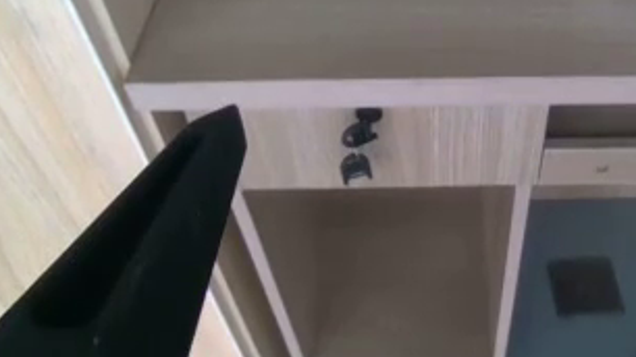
Could you estimate how far the spot at column 368, row 191 is from the camera?
Options: 286.0 cm | 107.2 cm | 175.1 cm
107.2 cm
Checking: how far is the spot at column 206, row 63 from my camera right now?
Options: 50.5 cm | 31.0 cm
50.5 cm
Range to the spot at column 572, row 133?
Options: 530.9 cm | 248.3 cm | 116.1 cm | 54.3 cm
54.3 cm
Judging from the image, how far is the spot at column 206, row 63 from the spot at column 607, row 59?
Options: 28.9 cm | 17.8 cm
28.9 cm
Tell me which of the spot at column 341, row 289 and the spot at column 607, row 59 is more distant from the lens.
Options: the spot at column 607, row 59 | the spot at column 341, row 289
the spot at column 341, row 289
What's the distance from my viewpoint to the spot at column 98, row 295?
Options: 18.7 cm | 9.6 cm
9.6 cm
How far away from the viewer does the spot at column 175, row 316 sit?
Options: 7.4 cm | 10.5 cm
10.5 cm
